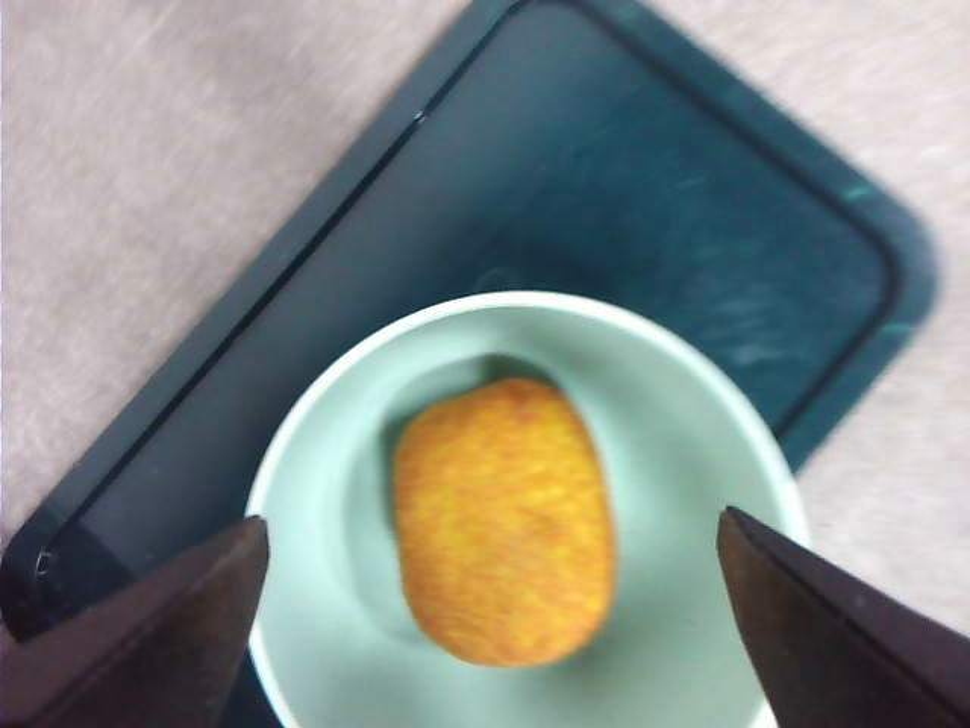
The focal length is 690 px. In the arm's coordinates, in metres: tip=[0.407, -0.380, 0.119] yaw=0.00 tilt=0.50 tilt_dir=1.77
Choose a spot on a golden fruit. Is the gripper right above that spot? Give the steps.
Golden fruit: pixel (503, 524)
Spot straight below the gripper: (518, 513)
Offset right in the picture ≈ -0.004 m
Offset up in the picture ≈ -0.003 m
Picture right, in the arm's axes = (cos(yaw), sin(yaw)) = (cos(0.00), sin(0.00)) = (1.000, 0.000)
Picture up, in the arm's axes = (-sin(yaw), cos(yaw)) = (0.000, 1.000)
Move = offset right * picture right + offset up * picture up = -0.004 * (1.000, 0.000) + (-0.003) * (0.000, 1.000) = (-0.004, -0.003) m
Goal = tip + move = (0.407, -0.380) + (-0.004, -0.003) = (0.403, -0.383) m
Length of the move = sqrt((-0.004)^2 + (-0.003)^2) = 0.005 m
Lined up (within 0.02 m)? 0.005 < 0.02, so yes
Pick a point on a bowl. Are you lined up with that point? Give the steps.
Bowl: pixel (682, 455)
Spot straight below the gripper: (518, 513)
Offset right in the picture ≈ 0.040 m
Offset up in the picture ≈ 0.013 m
Picture right, in the arm's axes = (cos(yaw), sin(yaw)) = (cos(0.00), sin(0.00)) = (1.000, 0.000)
Picture up, in the arm's axes = (-sin(yaw), cos(yaw)) = (0.000, 1.000)
Move = offset right * picture right + offset up * picture up = 0.040 * (1.000, 0.000) + 0.013 * (0.000, 1.000) = (0.040, 0.013) m
Goal = tip + move = (0.407, -0.380) + (0.040, 0.013) = (0.447, -0.367) m
Length of the move = sqrt(0.040^2 + 0.013^2) = 0.042 m
Lined up (within 0.02 m)? 0.042 >= 0.02, so no
